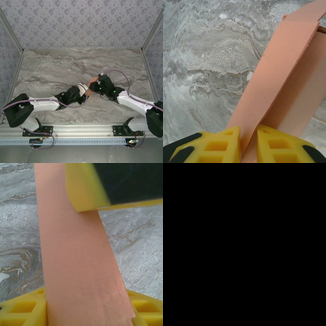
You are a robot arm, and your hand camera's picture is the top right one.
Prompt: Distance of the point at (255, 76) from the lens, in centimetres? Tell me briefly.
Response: The camera is separated from the point at (255, 76) by 9.4 centimetres.

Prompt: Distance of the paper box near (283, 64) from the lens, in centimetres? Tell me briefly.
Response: The camera is separated from the paper box near (283, 64) by 7.5 centimetres.

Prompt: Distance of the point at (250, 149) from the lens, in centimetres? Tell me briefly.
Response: The camera is separated from the point at (250, 149) by 8.6 centimetres.

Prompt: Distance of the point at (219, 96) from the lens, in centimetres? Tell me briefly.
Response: The camera is separated from the point at (219, 96) by 29.3 centimetres.

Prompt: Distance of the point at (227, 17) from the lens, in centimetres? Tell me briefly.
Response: The camera is separated from the point at (227, 17) by 30.7 centimetres.

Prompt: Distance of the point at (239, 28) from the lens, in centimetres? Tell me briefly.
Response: The camera is separated from the point at (239, 28) by 27.7 centimetres.

